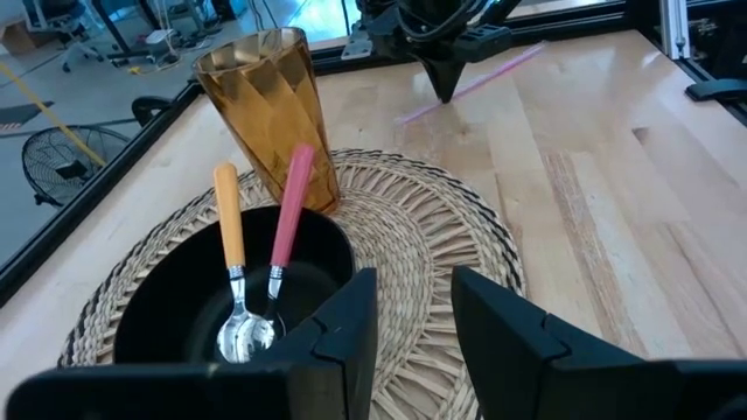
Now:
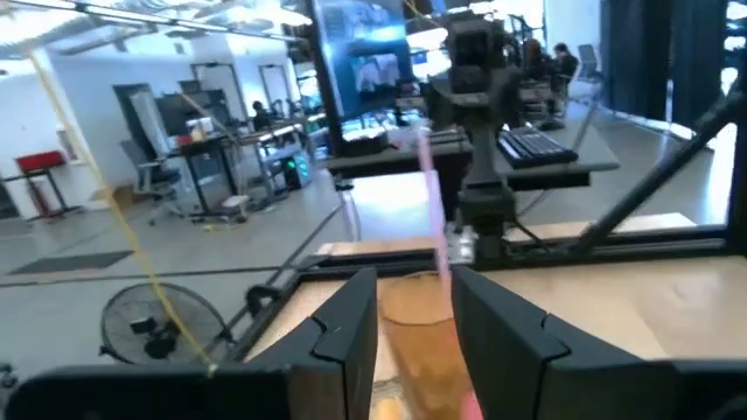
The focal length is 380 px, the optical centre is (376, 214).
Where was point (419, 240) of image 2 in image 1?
[323, 41]
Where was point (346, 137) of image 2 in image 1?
out of view
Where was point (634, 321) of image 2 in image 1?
[510, 96]
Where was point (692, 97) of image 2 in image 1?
out of view
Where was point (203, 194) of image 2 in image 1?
[118, 30]
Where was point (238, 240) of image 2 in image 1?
[171, 82]
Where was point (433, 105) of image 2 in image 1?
moved
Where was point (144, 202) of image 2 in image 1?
[49, 44]
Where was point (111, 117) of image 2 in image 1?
out of view
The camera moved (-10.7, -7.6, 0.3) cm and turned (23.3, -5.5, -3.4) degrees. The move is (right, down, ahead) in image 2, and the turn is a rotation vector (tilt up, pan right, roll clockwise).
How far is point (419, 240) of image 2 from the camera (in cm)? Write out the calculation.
Match in image 1: (323, 41)
Lens distortion: small
With the camera's turn undone = (323, 41) rotated by (-23.3, 5.5, 3.4) degrees = (368, 205)
Shift in x = 368 - 419 = -51 px
Pixels from centre = 368 - 376 = -8 px
Depth = (focal length · move right - pixels from centre · move ahead) / shift = (380 · (-10.7) - (-8) · 0.3) / (-51) = (-4066 - (-2.4)) / (-51) = -4063.6 / (-51) = 79.7 cm
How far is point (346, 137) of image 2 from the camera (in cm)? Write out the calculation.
Match in image 1: out of view, so can't triangulate
Depth ≈ 110.3 cm
